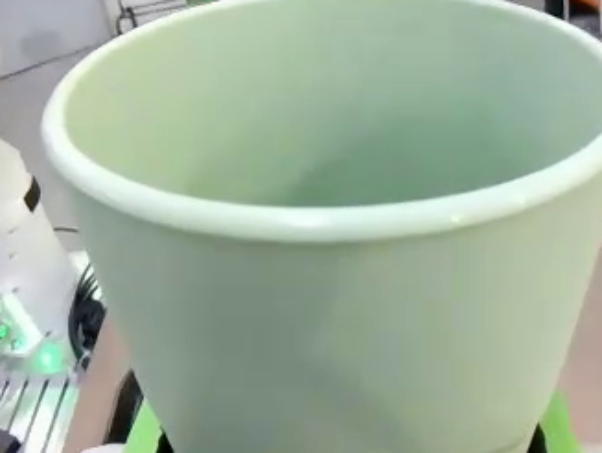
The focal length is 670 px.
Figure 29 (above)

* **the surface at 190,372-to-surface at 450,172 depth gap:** 3.9 cm
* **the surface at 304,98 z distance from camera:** 12.2 cm
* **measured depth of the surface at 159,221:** 6.4 cm
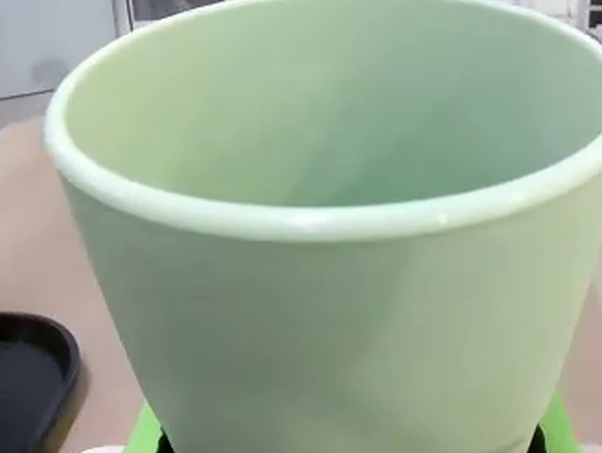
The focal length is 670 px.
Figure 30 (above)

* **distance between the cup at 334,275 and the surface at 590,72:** 5.3 cm
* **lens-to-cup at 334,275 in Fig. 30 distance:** 6.5 cm
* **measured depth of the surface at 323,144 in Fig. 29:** 12.6 cm
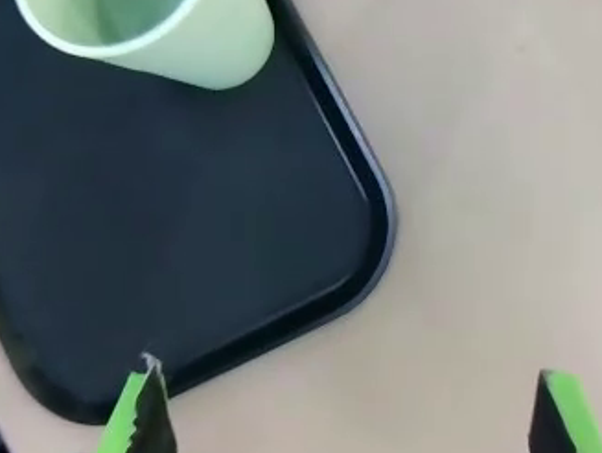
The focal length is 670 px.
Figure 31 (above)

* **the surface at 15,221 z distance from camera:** 40.7 cm
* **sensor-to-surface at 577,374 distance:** 36.4 cm
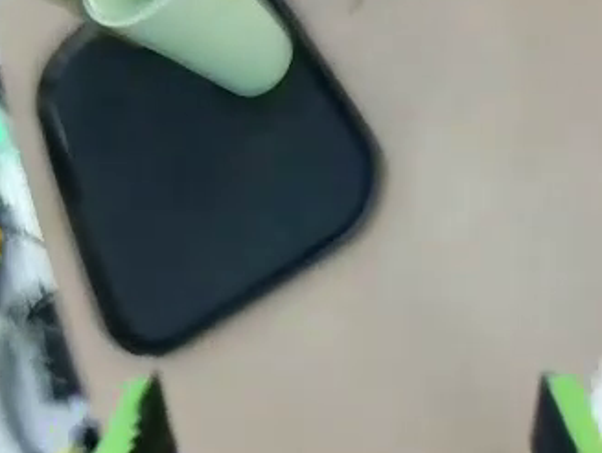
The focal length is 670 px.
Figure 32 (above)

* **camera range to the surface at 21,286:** 80.0 cm
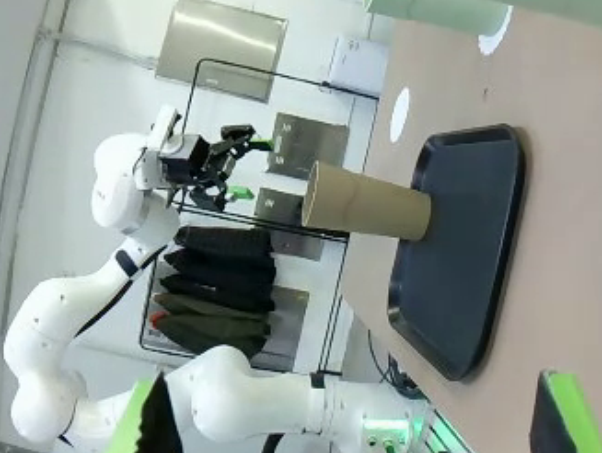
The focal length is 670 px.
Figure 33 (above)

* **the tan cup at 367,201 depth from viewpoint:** 83.4 cm
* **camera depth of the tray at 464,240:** 71.5 cm
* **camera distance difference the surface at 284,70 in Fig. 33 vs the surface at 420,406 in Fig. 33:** 337.7 cm
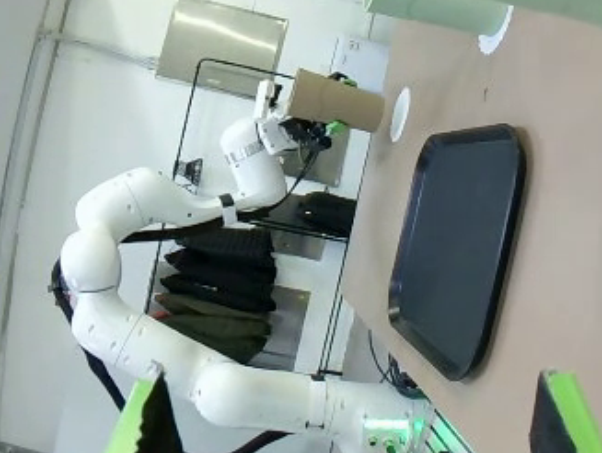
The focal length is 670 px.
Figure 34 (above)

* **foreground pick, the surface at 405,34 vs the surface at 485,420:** the surface at 485,420
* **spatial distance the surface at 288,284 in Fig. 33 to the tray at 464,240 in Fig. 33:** 396.1 cm
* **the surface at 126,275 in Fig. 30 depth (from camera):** 7.3 cm
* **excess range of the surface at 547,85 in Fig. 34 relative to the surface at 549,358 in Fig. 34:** 9.2 cm
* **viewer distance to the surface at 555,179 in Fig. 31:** 36.0 cm
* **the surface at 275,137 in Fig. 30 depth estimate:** 12.5 cm
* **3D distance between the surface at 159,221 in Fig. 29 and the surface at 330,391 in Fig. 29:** 2.7 cm
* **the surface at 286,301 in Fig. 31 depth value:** 38.3 cm
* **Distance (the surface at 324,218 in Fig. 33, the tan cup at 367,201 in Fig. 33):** 5.7 cm
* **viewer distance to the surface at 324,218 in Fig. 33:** 83.5 cm
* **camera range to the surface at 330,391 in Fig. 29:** 7.3 cm
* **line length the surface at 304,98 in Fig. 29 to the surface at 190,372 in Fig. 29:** 6.1 cm
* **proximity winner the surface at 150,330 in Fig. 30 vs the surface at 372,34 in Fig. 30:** the surface at 150,330 in Fig. 30
